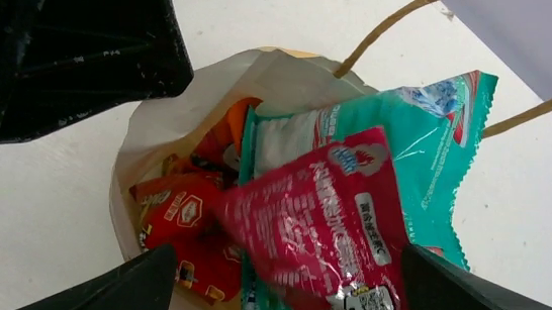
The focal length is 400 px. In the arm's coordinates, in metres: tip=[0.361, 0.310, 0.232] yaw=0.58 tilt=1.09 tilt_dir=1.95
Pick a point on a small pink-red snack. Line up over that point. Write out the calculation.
Small pink-red snack: at (313, 230)
Where the gripper would land: (268, 256)
Offset right in the picture ≈ 0.015 m
Offset up in the picture ≈ 0.010 m
Picture right, in the arm's axes = (cos(yaw), sin(yaw)) = (cos(0.58), sin(0.58)) = (0.836, 0.548)
Picture up, in the arm's axes = (-sin(yaw), cos(yaw)) = (-0.548, 0.836)
Move = offset right × picture right + offset up × picture up = 0.015 × (0.836, 0.548) + 0.010 × (-0.548, 0.836) = (0.007, 0.017) m
Goal = tip + move = (0.361, 0.310) + (0.007, 0.017) = (0.368, 0.327) m
Distance to move = √(0.007² + 0.017²) = 0.018 m
Lined up before moving (within 0.02 m)? 0.018 < 0.02, so yes
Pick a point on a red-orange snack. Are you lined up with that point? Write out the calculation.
Red-orange snack: at (177, 219)
Where the gripper would land: (268, 256)
Offset right in the picture ≈ -0.033 m
Offset up in the picture ≈ 0.022 m
Picture right, in the arm's axes = (cos(yaw), sin(yaw)) = (cos(0.58), sin(0.58)) = (0.836, 0.548)
Picture up, in the arm's axes = (-sin(yaw), cos(yaw)) = (-0.548, 0.836)
Move = offset right × picture right + offset up × picture up = -0.033 × (0.836, 0.548) + 0.022 × (-0.548, 0.836) = (-0.040, 0.000) m
Goal = tip + move = (0.361, 0.310) + (-0.040, 0.000) = (0.321, 0.310) m
Distance to move = √((-0.040)² + 0.000²) = 0.040 m
Lined up (within 0.02 m)? 0.040 ≥ 0.02, so no
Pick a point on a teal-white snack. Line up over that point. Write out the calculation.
Teal-white snack: at (425, 150)
Where the gripper would land: (268, 256)
Offset right in the picture ≈ 0.048 m
Offset up in the picture ≈ 0.039 m
Picture right, in the arm's axes = (cos(yaw), sin(yaw)) = (cos(0.58), sin(0.58)) = (0.836, 0.548)
Picture up, in the arm's axes = (-sin(yaw), cos(yaw)) = (-0.548, 0.836)
Move = offset right × picture right + offset up × picture up = 0.048 × (0.836, 0.548) + 0.039 × (-0.548, 0.836) = (0.019, 0.059) m
Goal = tip + move = (0.361, 0.310) + (0.019, 0.059) = (0.380, 0.369) m
Distance to move = √(0.019² + 0.059²) = 0.062 m
Lined up before moving (within 0.02 m)? 0.062 ≥ 0.02, so no
